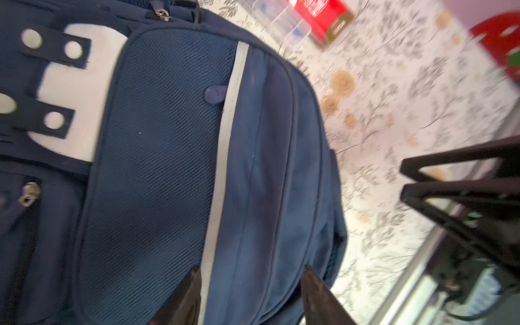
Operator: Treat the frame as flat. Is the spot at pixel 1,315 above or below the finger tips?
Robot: In the frame, the spot at pixel 1,315 is below the finger tips.
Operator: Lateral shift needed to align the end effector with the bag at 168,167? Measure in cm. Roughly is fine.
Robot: Looks like 7 centimeters to the left.
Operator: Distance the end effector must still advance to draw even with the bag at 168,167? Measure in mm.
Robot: Approx. 83 millimeters.
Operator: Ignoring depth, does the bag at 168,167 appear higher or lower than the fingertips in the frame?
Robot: In the frame, the bag at 168,167 appears higher than the fingertips.
